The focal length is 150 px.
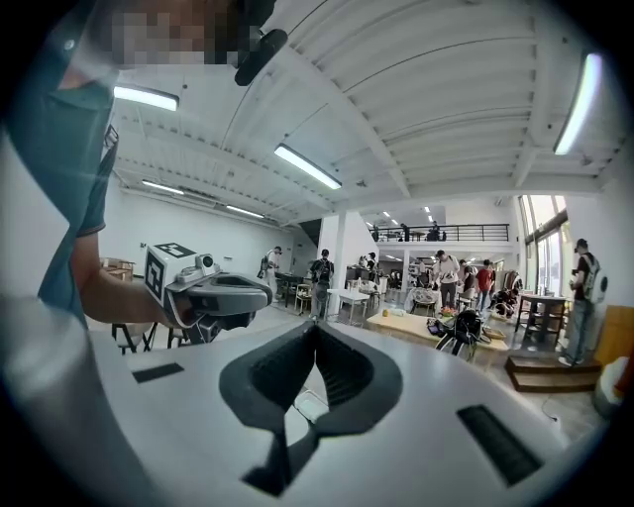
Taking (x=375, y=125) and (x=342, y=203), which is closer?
(x=375, y=125)

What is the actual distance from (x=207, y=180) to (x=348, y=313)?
4.612 m

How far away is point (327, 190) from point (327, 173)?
3.614ft

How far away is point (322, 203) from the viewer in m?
3.493

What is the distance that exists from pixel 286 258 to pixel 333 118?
532.2cm

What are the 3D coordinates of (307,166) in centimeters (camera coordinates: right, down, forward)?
(-15.4, -112.4, 185.5)

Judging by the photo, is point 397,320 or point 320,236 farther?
point 320,236

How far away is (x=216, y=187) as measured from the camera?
3.219m

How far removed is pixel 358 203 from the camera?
3.174 meters

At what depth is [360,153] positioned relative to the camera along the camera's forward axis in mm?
1845

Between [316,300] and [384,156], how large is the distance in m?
2.909

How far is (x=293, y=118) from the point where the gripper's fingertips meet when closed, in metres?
2.016

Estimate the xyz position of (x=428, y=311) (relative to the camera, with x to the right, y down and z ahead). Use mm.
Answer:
(2238, 1270, 2492)

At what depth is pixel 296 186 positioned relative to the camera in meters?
2.967

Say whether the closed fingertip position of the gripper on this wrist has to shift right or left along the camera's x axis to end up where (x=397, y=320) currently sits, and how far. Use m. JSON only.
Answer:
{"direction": "right", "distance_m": 0.917}

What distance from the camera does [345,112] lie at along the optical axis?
1.097 m

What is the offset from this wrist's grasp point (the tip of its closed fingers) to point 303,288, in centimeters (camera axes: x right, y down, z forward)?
(-40.2, 99.4, 375.3)

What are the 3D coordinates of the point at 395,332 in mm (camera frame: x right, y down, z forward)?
(777, 839, 1286)

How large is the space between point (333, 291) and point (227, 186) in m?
3.590

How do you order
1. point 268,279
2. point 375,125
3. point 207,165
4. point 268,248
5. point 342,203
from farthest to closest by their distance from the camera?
point 268,248, point 268,279, point 342,203, point 207,165, point 375,125

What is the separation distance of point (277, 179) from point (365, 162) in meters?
1.647

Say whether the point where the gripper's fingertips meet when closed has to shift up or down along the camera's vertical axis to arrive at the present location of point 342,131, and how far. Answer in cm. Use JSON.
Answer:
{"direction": "up", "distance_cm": 147.9}

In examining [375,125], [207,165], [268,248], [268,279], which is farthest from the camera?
[268,248]

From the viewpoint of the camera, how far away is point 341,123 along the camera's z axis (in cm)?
137.4

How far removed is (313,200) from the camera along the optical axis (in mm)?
3325

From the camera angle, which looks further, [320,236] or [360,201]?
[320,236]

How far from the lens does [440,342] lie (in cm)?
93.0
